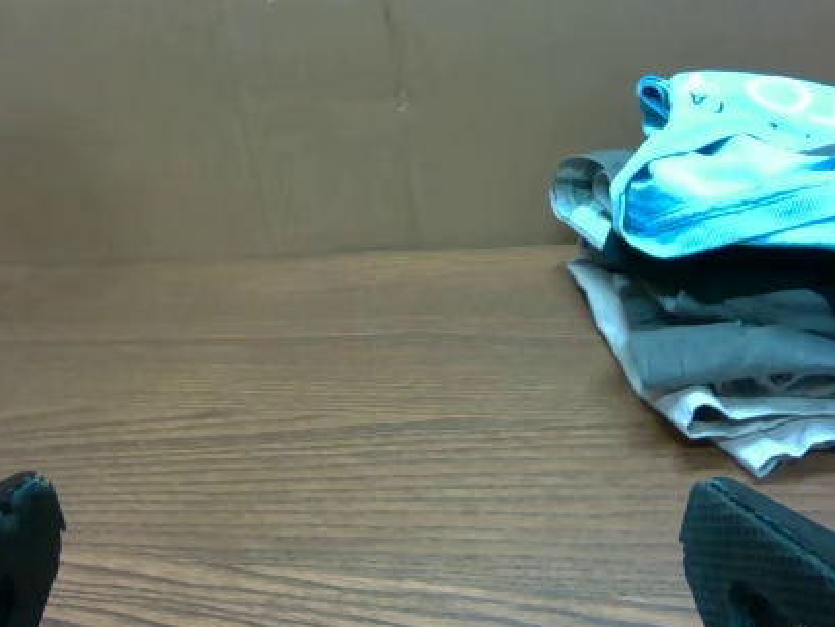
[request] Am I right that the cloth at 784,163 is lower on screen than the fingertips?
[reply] nope
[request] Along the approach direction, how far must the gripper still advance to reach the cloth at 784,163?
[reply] around 24.3 centimetres
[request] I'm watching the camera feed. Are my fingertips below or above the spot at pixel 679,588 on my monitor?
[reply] above
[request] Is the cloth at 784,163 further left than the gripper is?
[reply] nope
